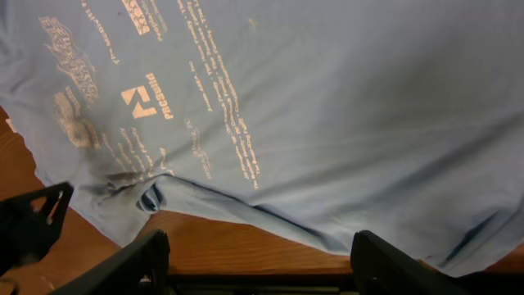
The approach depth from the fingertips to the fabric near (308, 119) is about 171 millimeters.
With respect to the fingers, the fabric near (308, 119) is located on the right.
